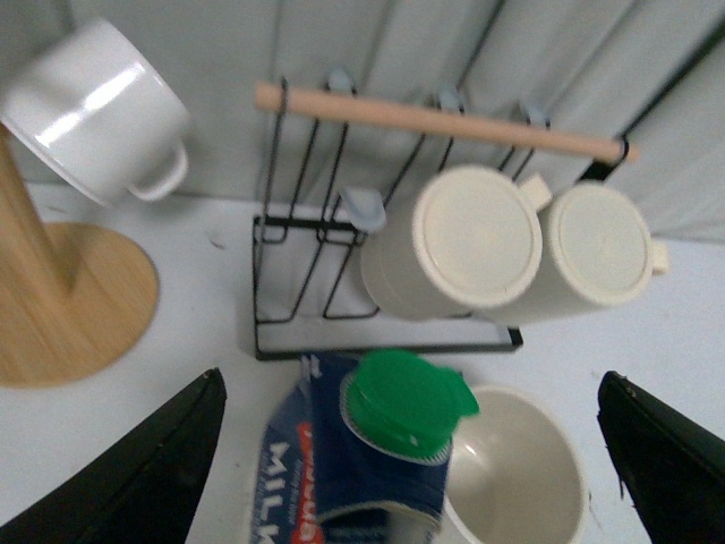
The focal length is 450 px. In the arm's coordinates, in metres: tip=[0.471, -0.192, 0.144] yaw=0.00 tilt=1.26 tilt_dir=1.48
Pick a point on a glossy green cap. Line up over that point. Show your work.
Glossy green cap: pixel (408, 405)
Spot straight below the gripper: (379, 403)
Gap right in the image ~ 0.007 m
Gap up in the image ~ 0.001 m
Image right, in the arm's axes = (cos(yaw), sin(yaw)) = (cos(0.00), sin(0.00)) = (1.000, 0.000)
Image up, in the arm's axes = (-sin(yaw), cos(yaw)) = (0.000, 1.000)
Move = gap right * image right + gap up * image up = 0.007 * (1.000, 0.000) + 0.001 * (0.000, 1.000) = (0.007, 0.001) m
New position = tip + move = (0.471, -0.192) + (0.007, 0.001) = (0.478, -0.191) m
Distance to move = sqrt(0.007**2 + 0.001**2) = 0.007 m
Lined up already (within 0.02 m)? 0.007 < 0.02, so yes
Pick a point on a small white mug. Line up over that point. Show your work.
Small white mug: pixel (95, 108)
Spot straight below the gripper: (379, 403)
Gap right in the image ~ -0.124 m
Gap up in the image ~ 0.145 m
Image right, in the arm's axes = (cos(yaw), sin(yaw)) = (cos(0.00), sin(0.00)) = (1.000, 0.000)
Image up, in the arm's axes = (-sin(yaw), cos(yaw)) = (0.000, 1.000)
Move = gap right * image right + gap up * image up = -0.124 * (1.000, 0.000) + 0.145 * (0.000, 1.000) = (-0.124, 0.145) m
New position = tip + move = (0.471, -0.192) + (-0.124, 0.145) = (0.347, -0.047) m
Distance to move = sqrt((-0.124)**2 + 0.145**2) = 0.191 m
Lined up already (within 0.02 m)? 0.191 >= 0.02, so no
